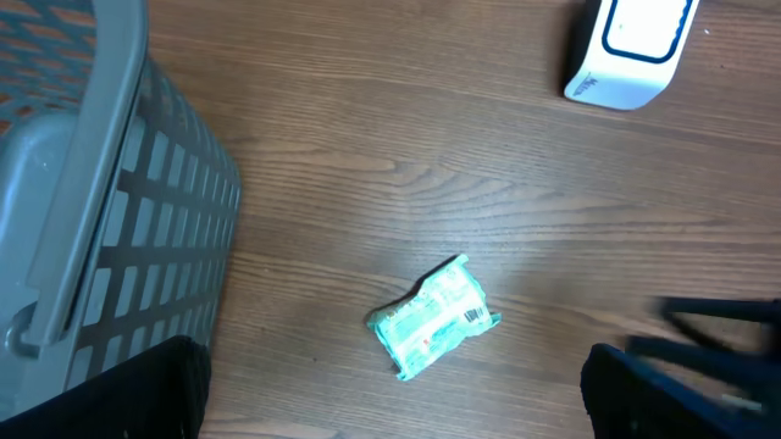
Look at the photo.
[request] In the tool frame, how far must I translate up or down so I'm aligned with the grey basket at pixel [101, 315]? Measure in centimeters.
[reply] Move the gripper 4.5 cm down.
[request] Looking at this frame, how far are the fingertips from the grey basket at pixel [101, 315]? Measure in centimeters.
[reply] Something like 15.6 cm.
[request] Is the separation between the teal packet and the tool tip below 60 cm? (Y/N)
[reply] Y.
